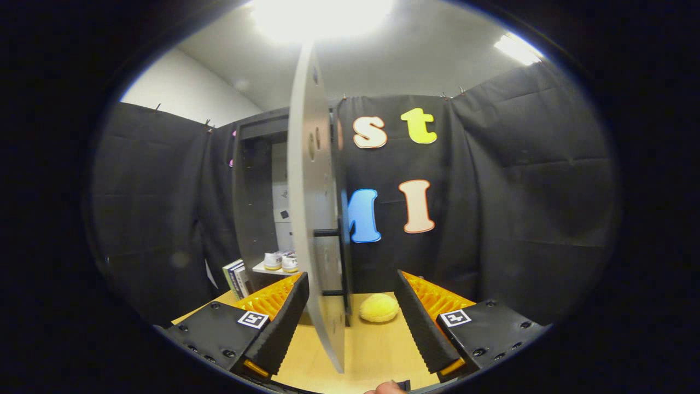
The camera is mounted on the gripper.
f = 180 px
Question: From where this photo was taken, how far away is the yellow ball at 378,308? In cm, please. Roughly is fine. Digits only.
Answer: 59

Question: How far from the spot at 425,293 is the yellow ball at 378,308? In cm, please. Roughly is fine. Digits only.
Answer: 63

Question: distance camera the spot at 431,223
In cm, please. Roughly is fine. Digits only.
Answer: 91

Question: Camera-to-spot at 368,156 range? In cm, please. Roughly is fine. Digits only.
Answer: 94

